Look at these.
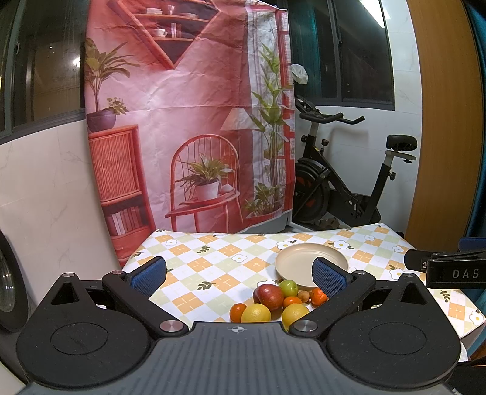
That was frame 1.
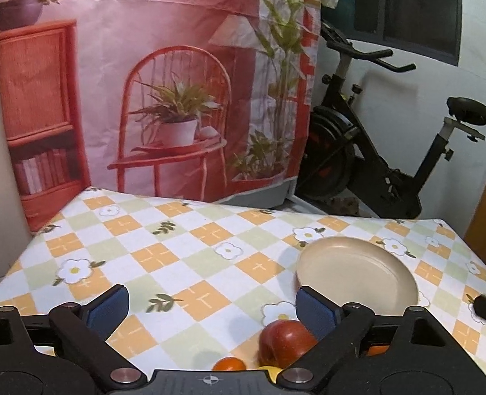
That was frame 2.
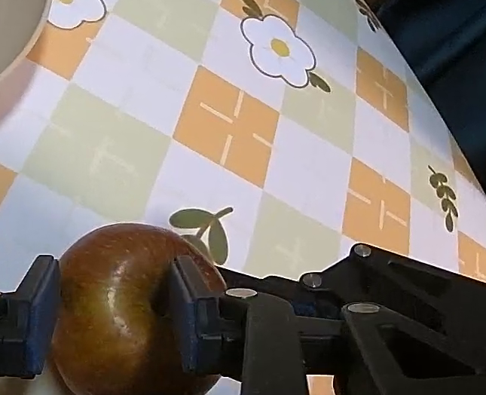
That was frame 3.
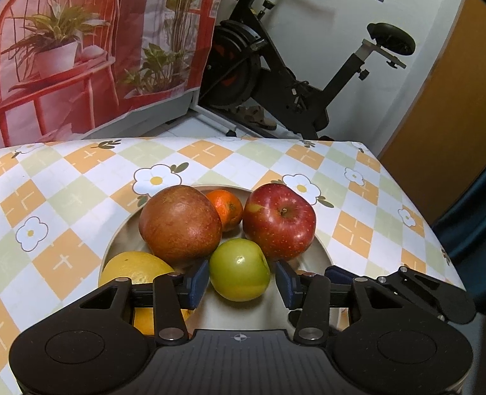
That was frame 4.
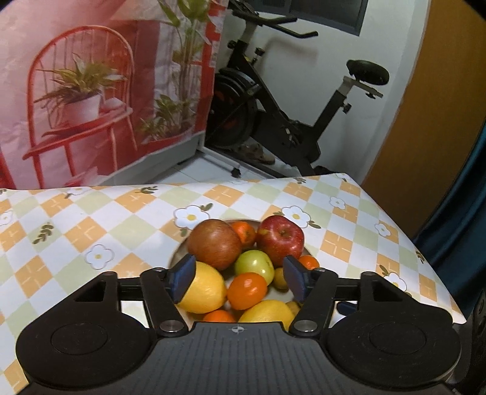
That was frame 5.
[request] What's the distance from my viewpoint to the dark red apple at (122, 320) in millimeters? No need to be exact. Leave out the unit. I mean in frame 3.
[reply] 147
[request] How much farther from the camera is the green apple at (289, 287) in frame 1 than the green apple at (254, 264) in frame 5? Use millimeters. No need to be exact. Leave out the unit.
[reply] 208
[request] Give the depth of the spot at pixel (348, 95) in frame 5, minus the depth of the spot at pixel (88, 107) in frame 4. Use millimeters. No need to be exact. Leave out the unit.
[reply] 443
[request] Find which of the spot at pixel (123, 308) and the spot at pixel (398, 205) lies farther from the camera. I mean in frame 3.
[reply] spot at pixel (398, 205)
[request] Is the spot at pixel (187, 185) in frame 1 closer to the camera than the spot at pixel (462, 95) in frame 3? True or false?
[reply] false
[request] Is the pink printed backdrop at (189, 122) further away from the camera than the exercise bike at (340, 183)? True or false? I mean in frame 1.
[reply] false
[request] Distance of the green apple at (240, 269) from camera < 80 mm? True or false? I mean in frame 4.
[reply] false
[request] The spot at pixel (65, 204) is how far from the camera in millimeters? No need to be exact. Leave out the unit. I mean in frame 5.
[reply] 317
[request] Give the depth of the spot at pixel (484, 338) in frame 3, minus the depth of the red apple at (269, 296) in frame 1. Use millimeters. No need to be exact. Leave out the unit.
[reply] -233
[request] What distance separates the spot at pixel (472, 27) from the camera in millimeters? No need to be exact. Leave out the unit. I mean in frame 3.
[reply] 749
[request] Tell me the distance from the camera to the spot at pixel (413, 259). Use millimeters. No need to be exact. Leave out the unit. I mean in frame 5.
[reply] 353
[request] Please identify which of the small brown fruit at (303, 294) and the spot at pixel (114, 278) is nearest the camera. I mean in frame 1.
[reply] spot at pixel (114, 278)
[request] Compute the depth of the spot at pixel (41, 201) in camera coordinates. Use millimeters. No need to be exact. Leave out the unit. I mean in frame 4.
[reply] 193
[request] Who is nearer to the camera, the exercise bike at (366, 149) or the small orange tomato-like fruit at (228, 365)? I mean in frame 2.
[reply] small orange tomato-like fruit
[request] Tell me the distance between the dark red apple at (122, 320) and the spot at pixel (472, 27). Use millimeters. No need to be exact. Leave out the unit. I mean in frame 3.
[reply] 758
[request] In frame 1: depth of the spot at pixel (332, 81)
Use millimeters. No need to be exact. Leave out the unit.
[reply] 1602
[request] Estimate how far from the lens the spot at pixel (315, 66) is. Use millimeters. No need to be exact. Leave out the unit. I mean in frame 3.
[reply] 358
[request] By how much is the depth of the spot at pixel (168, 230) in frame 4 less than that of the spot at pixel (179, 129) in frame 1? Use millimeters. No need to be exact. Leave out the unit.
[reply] 816
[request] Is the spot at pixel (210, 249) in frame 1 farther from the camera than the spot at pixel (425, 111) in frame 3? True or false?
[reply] true
